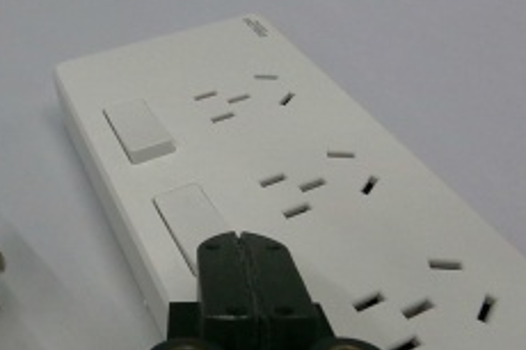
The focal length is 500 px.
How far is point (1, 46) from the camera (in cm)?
23.1
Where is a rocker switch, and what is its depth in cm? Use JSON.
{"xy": [193, 216], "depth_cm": 13.1}
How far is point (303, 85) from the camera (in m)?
0.166
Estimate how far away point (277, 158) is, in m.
0.144
